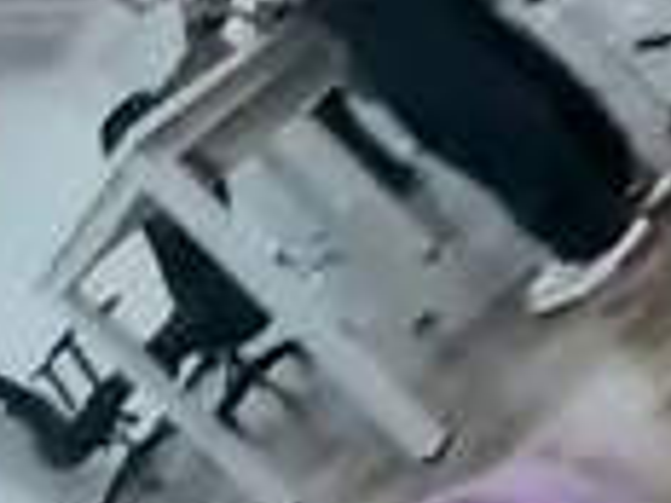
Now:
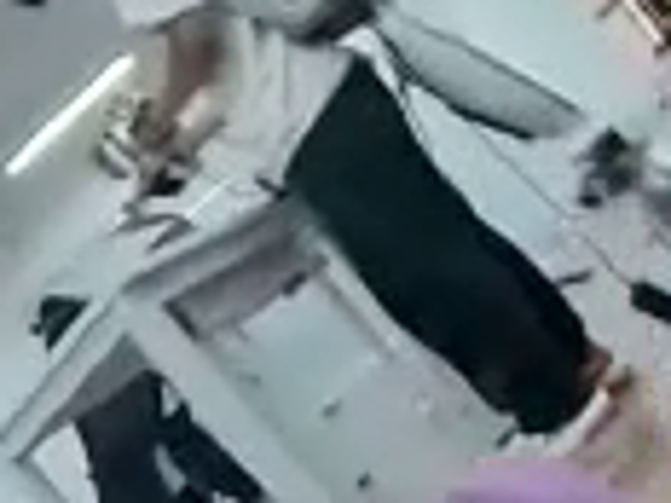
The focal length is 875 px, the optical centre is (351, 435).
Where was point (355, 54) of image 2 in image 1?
out of view
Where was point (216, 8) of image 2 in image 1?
out of view
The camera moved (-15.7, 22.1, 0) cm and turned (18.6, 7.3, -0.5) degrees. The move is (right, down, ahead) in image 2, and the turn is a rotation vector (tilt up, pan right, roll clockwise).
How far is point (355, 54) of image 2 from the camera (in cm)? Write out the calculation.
Same point in image 1: out of view, so can't triangulate
Depth ≈ 151.0 cm
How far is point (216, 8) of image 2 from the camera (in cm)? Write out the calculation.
Same point in image 1: out of view, so can't triangulate
Depth ≈ 142.0 cm
